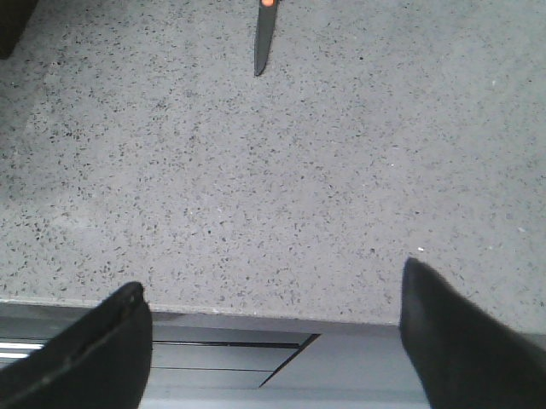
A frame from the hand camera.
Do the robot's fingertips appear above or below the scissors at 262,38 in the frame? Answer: below
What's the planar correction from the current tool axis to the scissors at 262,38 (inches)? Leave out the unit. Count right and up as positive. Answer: [-0.5, 2.7]
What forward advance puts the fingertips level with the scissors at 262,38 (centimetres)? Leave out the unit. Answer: 27.2
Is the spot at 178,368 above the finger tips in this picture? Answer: no
